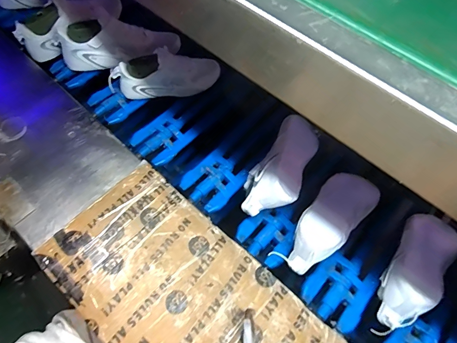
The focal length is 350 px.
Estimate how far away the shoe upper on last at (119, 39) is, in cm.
78.9
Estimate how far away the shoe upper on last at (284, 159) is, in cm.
64.1
